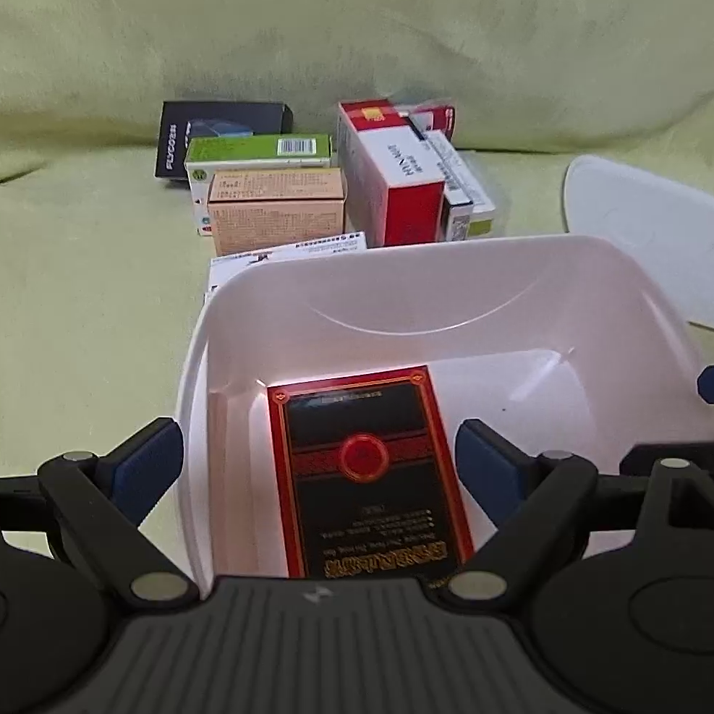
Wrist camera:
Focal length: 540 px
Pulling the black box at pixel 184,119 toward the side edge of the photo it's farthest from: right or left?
right
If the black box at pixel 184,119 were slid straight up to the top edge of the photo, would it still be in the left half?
yes
